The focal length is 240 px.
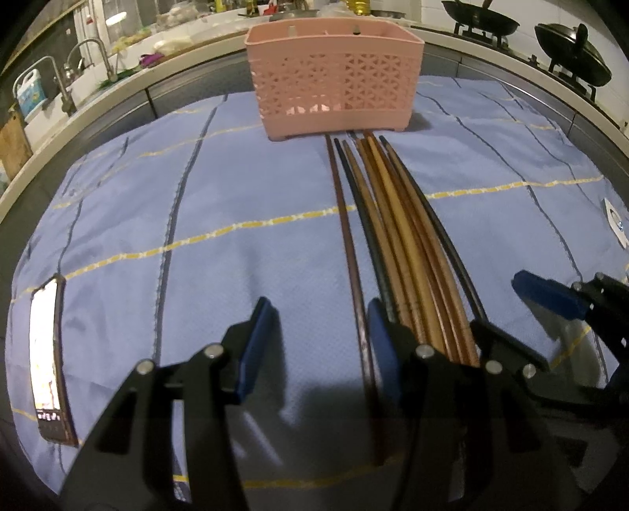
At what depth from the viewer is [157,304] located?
0.414ft

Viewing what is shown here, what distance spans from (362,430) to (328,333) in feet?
0.18

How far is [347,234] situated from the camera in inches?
6.02

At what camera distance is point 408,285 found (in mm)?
127

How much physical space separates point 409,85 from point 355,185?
4.95 inches

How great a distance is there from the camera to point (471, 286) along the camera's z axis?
12.6 centimetres

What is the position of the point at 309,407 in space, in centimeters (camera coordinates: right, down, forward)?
(-0.4, 7.5, 9.7)

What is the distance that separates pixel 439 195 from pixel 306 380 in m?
0.16

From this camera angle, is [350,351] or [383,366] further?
[350,351]

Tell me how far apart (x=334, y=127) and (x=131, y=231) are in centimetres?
21.2

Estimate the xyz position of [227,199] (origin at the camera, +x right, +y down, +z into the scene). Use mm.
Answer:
(-70, -37, 174)

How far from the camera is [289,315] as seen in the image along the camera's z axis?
124mm

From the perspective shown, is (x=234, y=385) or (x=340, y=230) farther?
(x=340, y=230)

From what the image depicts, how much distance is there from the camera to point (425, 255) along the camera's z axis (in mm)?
137

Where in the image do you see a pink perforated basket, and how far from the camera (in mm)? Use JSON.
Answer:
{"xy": [334, 74], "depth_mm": 173}

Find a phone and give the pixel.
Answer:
(49, 365)

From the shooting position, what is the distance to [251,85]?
0.54m

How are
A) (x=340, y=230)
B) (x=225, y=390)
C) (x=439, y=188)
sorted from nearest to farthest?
(x=225, y=390) < (x=340, y=230) < (x=439, y=188)

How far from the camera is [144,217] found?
0.17 metres

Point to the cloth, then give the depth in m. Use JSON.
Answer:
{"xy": [196, 196], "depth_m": 0.178}
